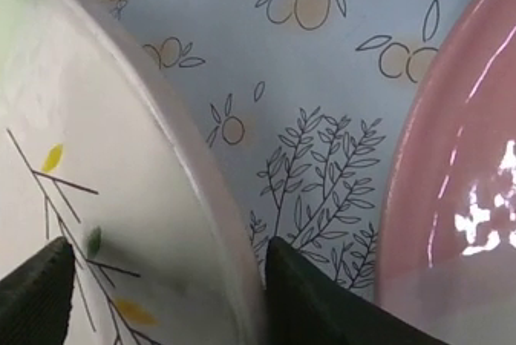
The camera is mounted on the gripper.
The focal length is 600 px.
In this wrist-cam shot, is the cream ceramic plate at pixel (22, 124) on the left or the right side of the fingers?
left
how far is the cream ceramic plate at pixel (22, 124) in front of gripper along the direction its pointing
36 mm
